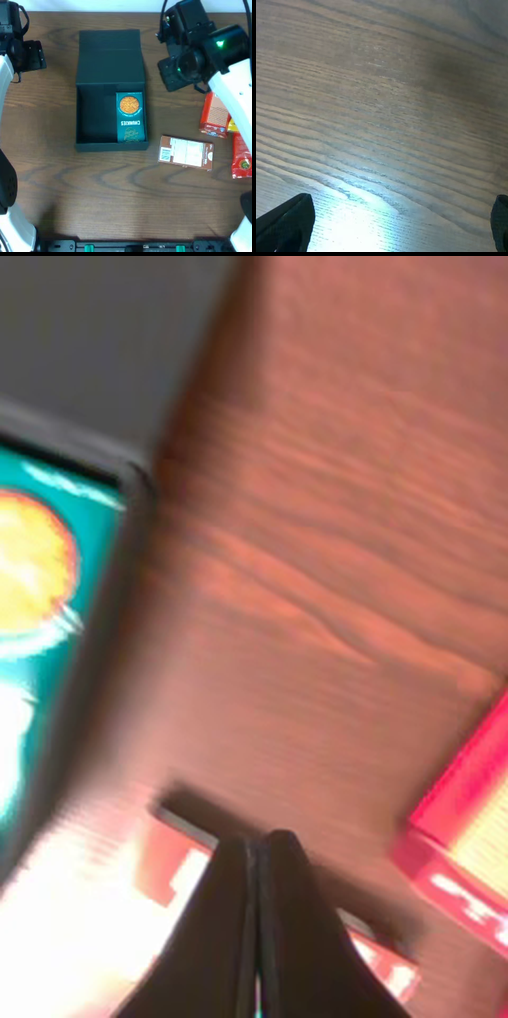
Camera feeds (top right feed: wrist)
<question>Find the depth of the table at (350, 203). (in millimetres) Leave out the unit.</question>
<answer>260</answer>
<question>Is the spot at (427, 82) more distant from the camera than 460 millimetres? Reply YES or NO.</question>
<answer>NO.</answer>
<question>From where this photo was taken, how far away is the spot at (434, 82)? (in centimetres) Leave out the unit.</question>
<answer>25.3</answer>
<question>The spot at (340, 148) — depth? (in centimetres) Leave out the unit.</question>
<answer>26.4</answer>
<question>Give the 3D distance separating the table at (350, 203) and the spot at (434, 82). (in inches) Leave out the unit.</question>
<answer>6.6</answer>
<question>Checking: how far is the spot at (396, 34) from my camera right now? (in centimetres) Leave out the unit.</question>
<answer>26.1</answer>
